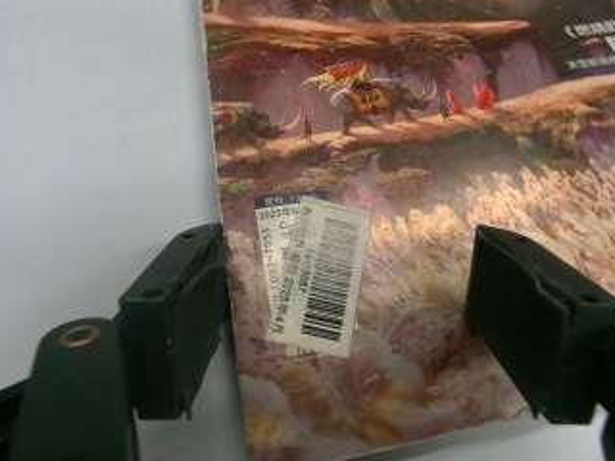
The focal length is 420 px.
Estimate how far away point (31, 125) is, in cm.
12.6
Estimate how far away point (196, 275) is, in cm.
7.8
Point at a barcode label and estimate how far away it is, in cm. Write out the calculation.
Pixel: (323, 279)
Edges: (307, 347), (338, 204)
Span in the image = sqrt((338 - 307)**2 + (347 - 204)**2) = 146 px
Actual span ~ 3.6 cm
Distance from the camera = focal length * actual span / span in the image = 420 * 3.6 / 146 = 10.4 cm
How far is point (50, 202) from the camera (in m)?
0.115
